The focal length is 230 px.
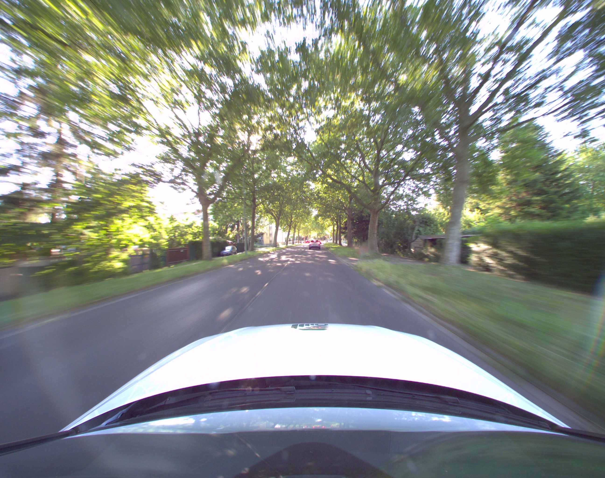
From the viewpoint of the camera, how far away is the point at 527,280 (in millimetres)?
10935

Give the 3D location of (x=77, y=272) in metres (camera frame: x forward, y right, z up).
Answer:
(12.51, -12.67, -1.92)

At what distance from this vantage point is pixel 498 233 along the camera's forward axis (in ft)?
43.4

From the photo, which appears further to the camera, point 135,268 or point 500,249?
point 135,268

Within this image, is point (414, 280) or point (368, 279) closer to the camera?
point (414, 280)

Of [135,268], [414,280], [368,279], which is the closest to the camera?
[414,280]

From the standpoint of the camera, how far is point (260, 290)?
23.3 ft

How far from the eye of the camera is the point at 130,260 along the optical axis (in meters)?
17.4

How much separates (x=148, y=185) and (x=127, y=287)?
6584 millimetres

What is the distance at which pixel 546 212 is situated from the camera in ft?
90.7

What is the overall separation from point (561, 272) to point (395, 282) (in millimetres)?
8056

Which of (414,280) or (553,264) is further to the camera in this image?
(553,264)

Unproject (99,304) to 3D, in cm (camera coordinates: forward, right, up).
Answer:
(565, -517, -165)

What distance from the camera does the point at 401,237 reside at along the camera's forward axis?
27881 millimetres

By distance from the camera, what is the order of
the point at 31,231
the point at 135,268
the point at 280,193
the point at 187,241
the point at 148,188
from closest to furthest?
1. the point at 31,231
2. the point at 148,188
3. the point at 135,268
4. the point at 187,241
5. the point at 280,193

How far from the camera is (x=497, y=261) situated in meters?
12.7

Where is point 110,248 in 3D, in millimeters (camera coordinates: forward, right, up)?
(17533, -15211, -842)

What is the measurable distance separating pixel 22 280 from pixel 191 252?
1579 centimetres

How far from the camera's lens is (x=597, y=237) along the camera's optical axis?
27.3 ft

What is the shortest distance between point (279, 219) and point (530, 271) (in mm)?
39154

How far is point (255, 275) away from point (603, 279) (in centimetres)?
1312

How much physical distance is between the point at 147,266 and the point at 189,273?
12.1 meters

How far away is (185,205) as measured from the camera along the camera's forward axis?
779 inches
